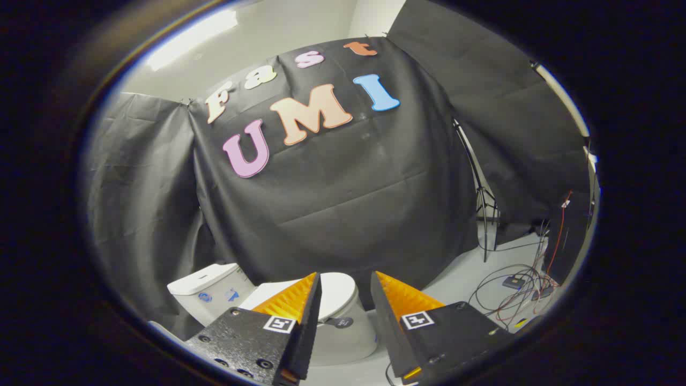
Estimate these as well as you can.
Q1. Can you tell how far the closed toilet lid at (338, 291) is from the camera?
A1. 0.430 m

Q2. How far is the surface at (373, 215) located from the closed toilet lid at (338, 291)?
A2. 0.428 m

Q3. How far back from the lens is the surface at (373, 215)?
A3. 0.768 m

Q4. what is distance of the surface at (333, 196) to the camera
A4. 0.774 m

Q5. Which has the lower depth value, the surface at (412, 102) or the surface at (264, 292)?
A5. the surface at (264, 292)

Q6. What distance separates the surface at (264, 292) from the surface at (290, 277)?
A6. 0.283 m

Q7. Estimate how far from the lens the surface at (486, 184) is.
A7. 0.863 m

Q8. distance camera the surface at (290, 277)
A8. 0.779 m

